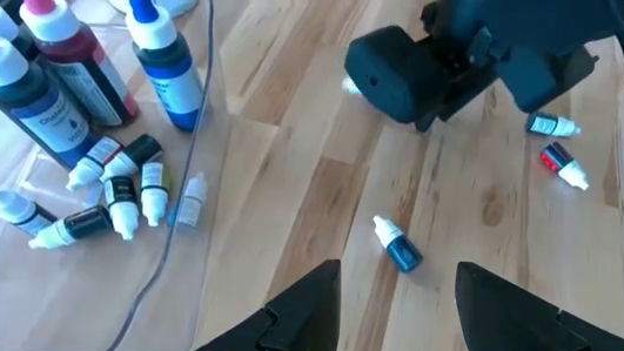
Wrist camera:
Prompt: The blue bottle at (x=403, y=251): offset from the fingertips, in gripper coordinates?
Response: Right by 1.4cm, down by 6.7cm, forward by 16.0cm

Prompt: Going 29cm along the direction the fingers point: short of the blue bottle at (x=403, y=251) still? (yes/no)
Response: No

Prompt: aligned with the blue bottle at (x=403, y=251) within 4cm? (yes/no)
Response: No

